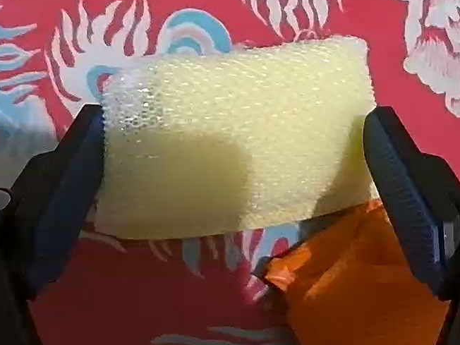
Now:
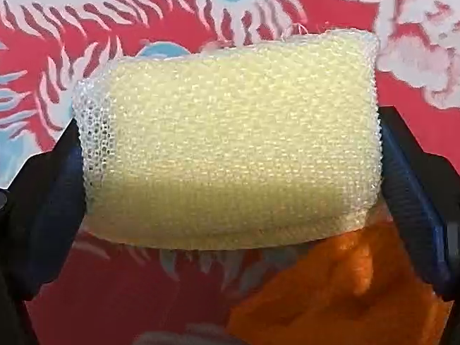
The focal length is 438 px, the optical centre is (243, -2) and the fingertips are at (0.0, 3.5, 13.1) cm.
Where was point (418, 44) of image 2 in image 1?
[443, 49]
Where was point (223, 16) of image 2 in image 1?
out of view
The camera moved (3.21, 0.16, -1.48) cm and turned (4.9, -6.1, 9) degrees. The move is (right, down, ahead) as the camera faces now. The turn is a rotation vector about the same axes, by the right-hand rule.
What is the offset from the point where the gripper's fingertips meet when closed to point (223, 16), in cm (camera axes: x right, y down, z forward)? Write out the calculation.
Match in image 1: out of view, so can't triangulate
Depth by eye ≈ 17.8 cm
Right of the camera = (x − centre x) × depth / focal length = (223 − 243) × 17.8 / 438 = -0.8 cm
Down from the camera = (y − centre y) × depth / focal length = (16 − (-2)) × 17.8 / 438 = 0.7 cm
From the fingertips = (right, down, depth) − fingertips = (-0.8, 0.7, 17.8) − (0.0, 3.5, 13.1) = (-0.8, -2.8, 4.7) cm
If I closed now, would that point be between the fingertips? no
